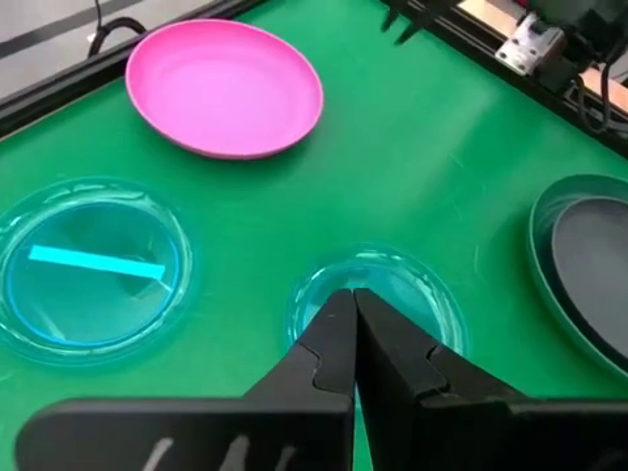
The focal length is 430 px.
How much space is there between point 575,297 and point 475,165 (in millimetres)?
178

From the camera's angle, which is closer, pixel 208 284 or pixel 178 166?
pixel 208 284

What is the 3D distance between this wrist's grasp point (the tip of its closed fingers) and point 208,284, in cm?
25.3

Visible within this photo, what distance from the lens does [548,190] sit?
18.04 inches

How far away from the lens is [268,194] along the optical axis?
40.3cm

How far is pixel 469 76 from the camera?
58.7cm

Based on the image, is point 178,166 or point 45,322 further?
point 178,166

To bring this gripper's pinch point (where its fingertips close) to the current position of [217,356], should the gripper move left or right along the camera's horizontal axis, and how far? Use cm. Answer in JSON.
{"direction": "left", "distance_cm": 8.1}

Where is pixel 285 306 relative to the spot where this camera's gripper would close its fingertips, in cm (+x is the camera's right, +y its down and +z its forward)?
(-3.2, 3.8, 24.0)

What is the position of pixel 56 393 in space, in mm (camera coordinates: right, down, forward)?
(-172, 105, 278)

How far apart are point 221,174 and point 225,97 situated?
0.101 meters

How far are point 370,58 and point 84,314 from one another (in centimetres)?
45.0

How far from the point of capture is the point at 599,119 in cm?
58.6

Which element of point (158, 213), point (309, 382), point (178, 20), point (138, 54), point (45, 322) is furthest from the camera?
point (178, 20)

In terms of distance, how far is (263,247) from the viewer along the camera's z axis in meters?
0.373

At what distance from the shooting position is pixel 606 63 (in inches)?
21.34

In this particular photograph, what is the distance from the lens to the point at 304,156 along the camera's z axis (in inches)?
17.26

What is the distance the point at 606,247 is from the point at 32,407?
0.540 m

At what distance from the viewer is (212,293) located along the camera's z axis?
0.340 metres

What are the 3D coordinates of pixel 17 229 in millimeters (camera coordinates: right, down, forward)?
(-230, -5, 323)

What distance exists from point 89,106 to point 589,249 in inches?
20.75

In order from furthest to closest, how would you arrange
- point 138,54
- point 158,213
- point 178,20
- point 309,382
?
point 178,20 → point 138,54 → point 158,213 → point 309,382

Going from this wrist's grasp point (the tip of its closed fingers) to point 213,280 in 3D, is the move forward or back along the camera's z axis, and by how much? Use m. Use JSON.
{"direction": "forward", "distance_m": 0.236}

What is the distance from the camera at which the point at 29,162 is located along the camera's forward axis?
35.8cm

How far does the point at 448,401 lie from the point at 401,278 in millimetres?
340

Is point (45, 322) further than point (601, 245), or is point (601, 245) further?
point (601, 245)

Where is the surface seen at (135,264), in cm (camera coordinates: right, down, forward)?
(-14.3, 2.3, 33.6)
